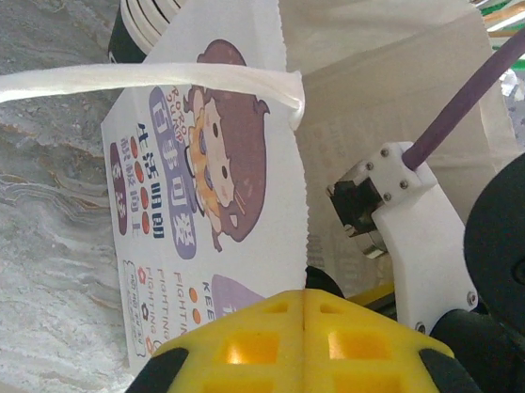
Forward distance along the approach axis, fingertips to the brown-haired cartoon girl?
2.5in
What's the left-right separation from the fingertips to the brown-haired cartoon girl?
1.2in to the left
